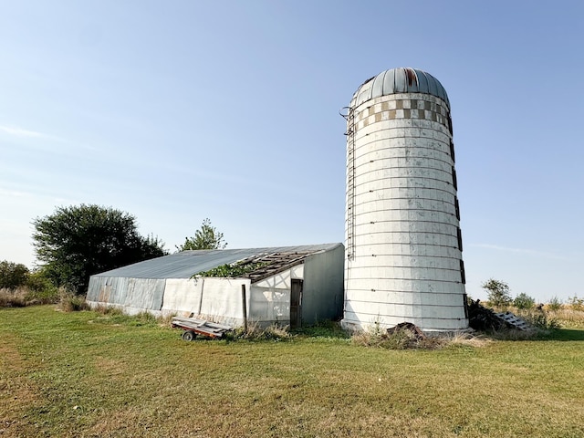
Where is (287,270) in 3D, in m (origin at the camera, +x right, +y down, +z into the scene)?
(-0.22, 2.75, 18.67)

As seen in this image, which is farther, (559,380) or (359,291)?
(359,291)

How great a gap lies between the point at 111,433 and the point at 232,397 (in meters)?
2.47

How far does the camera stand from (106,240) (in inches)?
1615

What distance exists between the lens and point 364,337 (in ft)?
49.0

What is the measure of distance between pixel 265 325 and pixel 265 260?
5731mm

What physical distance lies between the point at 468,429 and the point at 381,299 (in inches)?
409

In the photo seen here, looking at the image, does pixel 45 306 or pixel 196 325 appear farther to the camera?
pixel 45 306

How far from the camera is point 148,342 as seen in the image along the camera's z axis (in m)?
13.6

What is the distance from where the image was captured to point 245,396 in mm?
7602

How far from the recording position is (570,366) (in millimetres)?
10977

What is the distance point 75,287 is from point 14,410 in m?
36.4

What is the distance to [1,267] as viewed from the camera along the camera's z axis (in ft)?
123

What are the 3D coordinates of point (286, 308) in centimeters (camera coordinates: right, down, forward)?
(-29, 446, 1739)

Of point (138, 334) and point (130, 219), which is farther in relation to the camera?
point (130, 219)

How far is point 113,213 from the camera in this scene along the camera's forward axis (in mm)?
42531

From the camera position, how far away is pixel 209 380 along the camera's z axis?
8812 mm

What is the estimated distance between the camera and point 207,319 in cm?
1802

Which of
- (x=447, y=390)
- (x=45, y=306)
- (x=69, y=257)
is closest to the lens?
(x=447, y=390)

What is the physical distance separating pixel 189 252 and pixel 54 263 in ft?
49.4

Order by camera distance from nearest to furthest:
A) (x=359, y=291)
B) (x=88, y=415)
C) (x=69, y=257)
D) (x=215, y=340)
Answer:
(x=88, y=415)
(x=215, y=340)
(x=359, y=291)
(x=69, y=257)

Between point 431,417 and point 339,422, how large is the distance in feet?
5.89

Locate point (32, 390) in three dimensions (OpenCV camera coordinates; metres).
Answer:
(-5.77, 3.80, 7.80)
